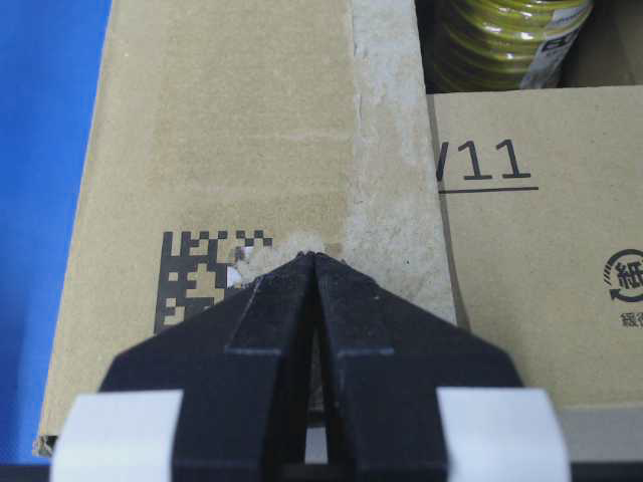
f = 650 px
[request] Find the depth of the surface at <133, 51>.
1. 21.3 cm
2. 6.1 cm
3. 11.4 cm
4. 39.8 cm
[reply] 1.
[request] Estimate, in the real 3D scene, the distance from the surface at <149, 215> to the surface at <133, 51>.
1. 3.6 cm
2. 6.2 cm
3. 1.2 cm
4. 2.1 cm
[reply] 2.
[request] how far away is the surface at <572, 326> from the camera in this shot
1. 36.9 cm
2. 17.9 cm
3. 75.8 cm
4. 155.9 cm
[reply] 2.
[request] Between the surface at <572, 326> and the surface at <70, 219>, what's the distance?
1. 21.6 cm
2. 11.8 cm
3. 39.6 cm
[reply] 1.
[request] Find the depth of the surface at <632, 161>.
1. 20.5 cm
2. 71.5 cm
3. 38.3 cm
[reply] 1.
[request] Let me know whether the surface at <641, 264> is farther from the camera than 10 cm.
1. Yes
2. No
[reply] 1.
[request] Work out which of the surface at <467, 170> and the surface at <70, 219> is closer to the camera.
1. the surface at <467, 170>
2. the surface at <70, 219>
[reply] 1.
